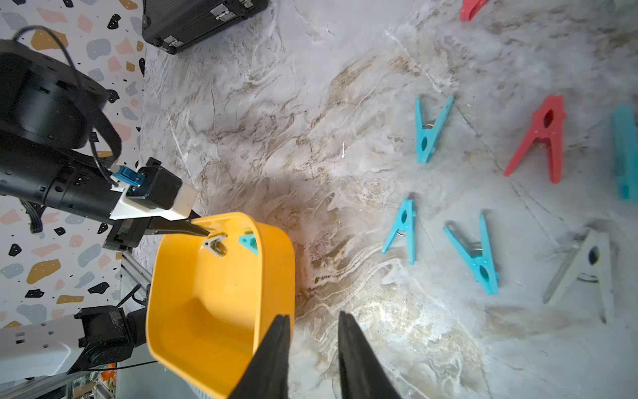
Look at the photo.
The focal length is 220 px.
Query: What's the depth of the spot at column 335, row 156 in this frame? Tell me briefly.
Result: Estimated at 26.1 centimetres.
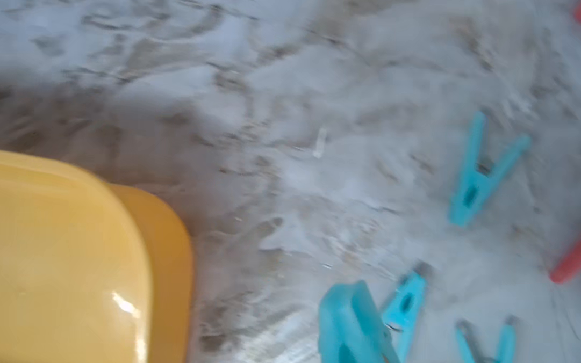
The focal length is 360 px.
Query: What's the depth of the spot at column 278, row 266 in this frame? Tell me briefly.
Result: Estimated at 21.3 centimetres.
